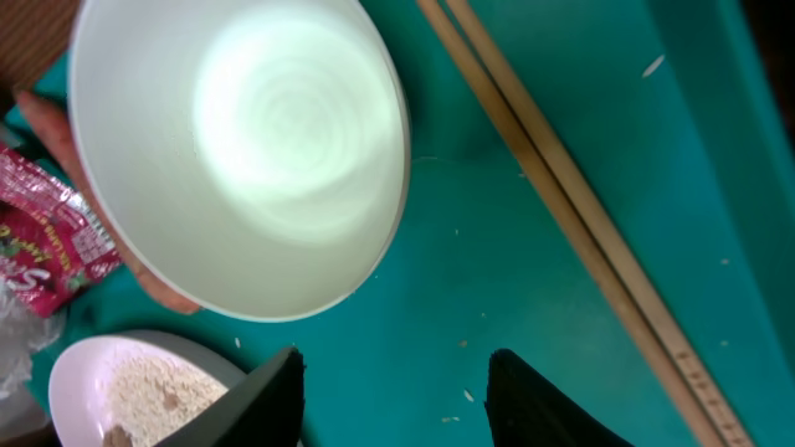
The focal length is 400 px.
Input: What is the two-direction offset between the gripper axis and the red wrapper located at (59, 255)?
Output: Move 17.9 cm left and 3.3 cm down.
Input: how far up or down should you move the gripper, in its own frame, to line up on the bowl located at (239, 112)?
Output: Move 4.4 cm up.
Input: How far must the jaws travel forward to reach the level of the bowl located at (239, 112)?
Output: 9.1 cm or so.
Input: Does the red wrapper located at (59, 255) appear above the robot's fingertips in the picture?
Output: Yes.
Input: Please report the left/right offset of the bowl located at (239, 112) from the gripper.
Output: Just about 6.2 cm left.
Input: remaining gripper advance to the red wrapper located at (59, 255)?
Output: Estimated 11.2 cm.
